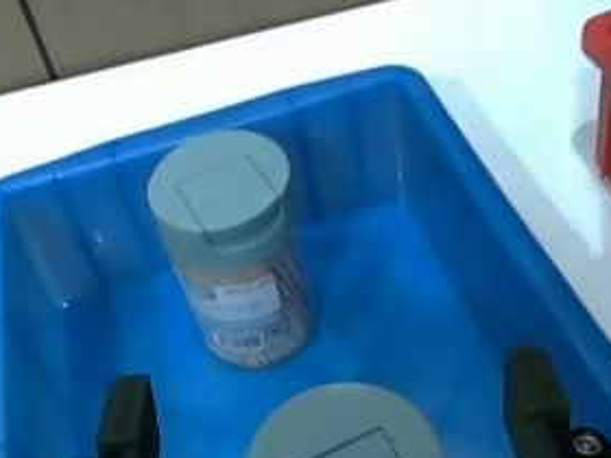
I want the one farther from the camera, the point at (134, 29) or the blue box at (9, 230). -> Between the point at (134, 29) and the blue box at (9, 230), the one lying at greater depth is the point at (134, 29).
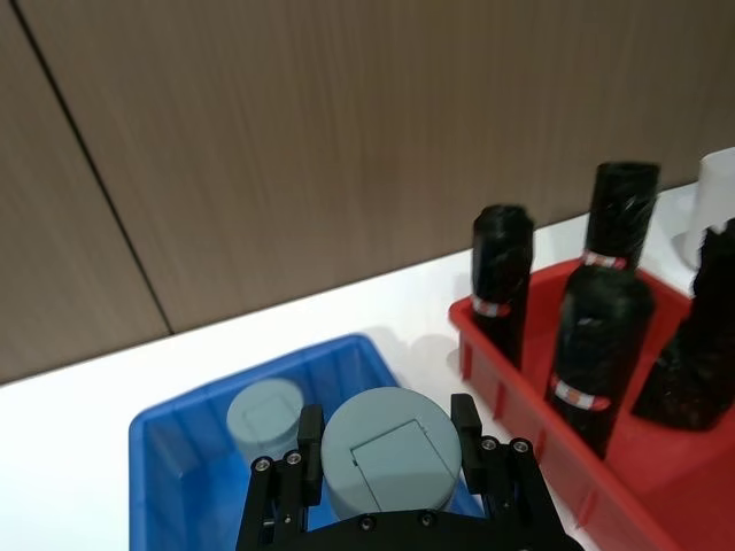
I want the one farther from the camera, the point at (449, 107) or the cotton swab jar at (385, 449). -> Between the point at (449, 107) and the cotton swab jar at (385, 449), the one lying at greater depth is the point at (449, 107).
